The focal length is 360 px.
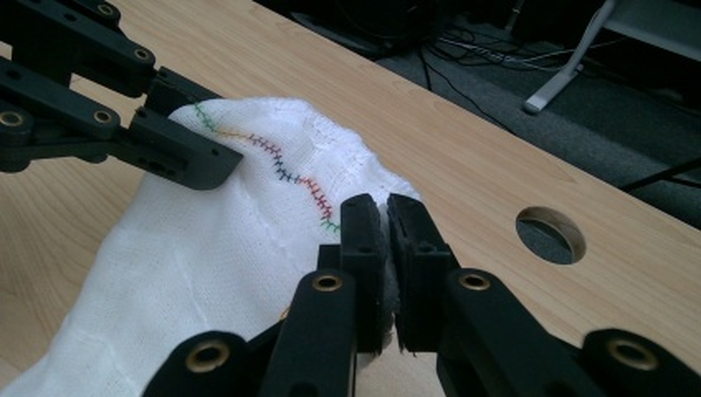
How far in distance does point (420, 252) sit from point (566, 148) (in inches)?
61.40

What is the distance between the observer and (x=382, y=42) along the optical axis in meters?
1.596

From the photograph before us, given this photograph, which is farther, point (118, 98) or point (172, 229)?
point (118, 98)

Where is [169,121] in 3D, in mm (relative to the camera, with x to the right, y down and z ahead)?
(-65, -28, 129)

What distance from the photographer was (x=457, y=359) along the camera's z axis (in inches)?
2.76

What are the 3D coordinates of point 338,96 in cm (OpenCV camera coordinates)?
(-1.1, -9.5, 33.7)

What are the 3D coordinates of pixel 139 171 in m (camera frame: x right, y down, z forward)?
(-0.152, -0.020, 0.259)

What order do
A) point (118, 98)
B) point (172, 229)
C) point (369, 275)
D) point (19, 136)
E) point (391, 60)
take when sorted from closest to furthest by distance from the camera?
point (369, 275) → point (19, 136) → point (172, 229) → point (118, 98) → point (391, 60)

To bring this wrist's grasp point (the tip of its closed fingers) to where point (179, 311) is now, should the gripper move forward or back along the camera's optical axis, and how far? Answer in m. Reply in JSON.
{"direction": "forward", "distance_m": 0.019}

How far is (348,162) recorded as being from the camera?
0.408 ft

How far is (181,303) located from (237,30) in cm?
35.3

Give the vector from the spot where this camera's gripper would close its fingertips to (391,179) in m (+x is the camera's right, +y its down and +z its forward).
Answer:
(0.005, -0.013, 0.005)

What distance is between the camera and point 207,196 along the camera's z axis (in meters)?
0.143

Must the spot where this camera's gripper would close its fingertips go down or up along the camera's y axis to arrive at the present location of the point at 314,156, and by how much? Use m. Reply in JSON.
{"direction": "up", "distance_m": 0.022}

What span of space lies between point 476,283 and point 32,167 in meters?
0.312

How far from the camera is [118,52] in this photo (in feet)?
0.440

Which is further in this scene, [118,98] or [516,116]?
[516,116]

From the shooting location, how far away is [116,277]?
0.153m

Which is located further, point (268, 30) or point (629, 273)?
point (268, 30)

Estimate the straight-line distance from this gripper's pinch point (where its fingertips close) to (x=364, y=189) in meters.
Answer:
0.011

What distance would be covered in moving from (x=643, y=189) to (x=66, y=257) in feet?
5.132

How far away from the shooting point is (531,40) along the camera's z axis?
1.844 m

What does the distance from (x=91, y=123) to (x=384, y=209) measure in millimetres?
93

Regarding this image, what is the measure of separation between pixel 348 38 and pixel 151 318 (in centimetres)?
164.5

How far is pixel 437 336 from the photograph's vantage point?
77 millimetres

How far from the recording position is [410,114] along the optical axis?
0.331 meters

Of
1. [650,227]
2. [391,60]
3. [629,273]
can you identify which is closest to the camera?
[629,273]
